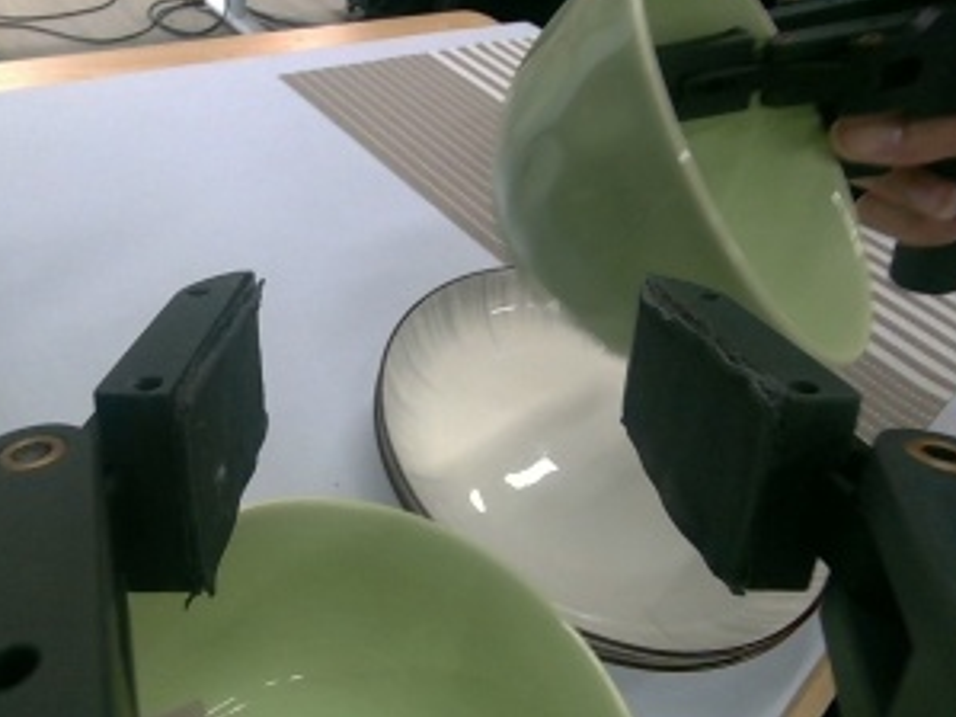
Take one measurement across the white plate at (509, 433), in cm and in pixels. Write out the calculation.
Real span ≈ 16.7 cm
Opposite edges: (393, 334), (772, 644)
Span in the image = √((772 − 393)² + (644 − 334)²) = 490 px
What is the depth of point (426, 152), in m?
0.47
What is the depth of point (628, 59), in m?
0.14
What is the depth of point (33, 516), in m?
0.06
